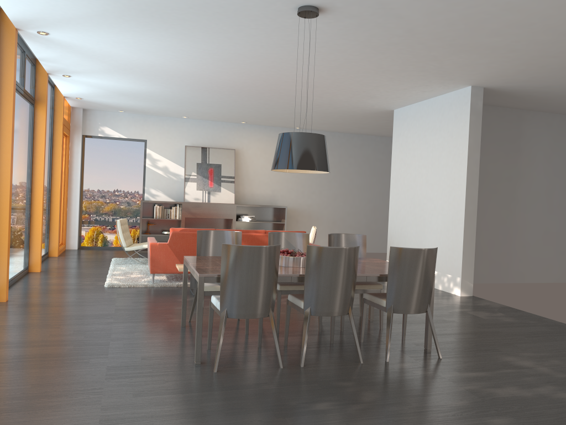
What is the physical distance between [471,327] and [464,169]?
2.77 metres

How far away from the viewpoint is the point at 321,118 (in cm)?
1082

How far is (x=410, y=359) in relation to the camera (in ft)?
13.9

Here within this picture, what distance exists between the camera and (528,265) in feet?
29.6

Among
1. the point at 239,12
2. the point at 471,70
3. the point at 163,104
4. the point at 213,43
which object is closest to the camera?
the point at 239,12

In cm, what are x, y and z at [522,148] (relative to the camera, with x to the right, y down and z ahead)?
(435, -108, 890)

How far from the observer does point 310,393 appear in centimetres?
338

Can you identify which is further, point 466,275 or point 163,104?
point 163,104

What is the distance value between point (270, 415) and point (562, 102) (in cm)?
756

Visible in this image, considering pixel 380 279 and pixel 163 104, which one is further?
pixel 163 104

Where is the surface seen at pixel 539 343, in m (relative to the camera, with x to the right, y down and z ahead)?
(2.58, 1.36, 4.94)

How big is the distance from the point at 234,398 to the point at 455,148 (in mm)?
5719

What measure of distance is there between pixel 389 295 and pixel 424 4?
104 inches

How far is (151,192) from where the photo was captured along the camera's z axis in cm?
1152

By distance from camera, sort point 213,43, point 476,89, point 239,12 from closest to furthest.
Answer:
point 239,12
point 213,43
point 476,89

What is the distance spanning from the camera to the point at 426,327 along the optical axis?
4.51 meters

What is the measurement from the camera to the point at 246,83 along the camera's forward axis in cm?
780

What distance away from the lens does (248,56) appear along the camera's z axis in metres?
6.33

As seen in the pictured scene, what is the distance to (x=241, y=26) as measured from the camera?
521 cm

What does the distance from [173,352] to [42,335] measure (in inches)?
50.6

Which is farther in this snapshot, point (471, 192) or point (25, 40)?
point (471, 192)

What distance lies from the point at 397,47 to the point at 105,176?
7.87 metres

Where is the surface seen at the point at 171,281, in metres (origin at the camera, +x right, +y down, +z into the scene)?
(-1.67, 1.09, 7.30)
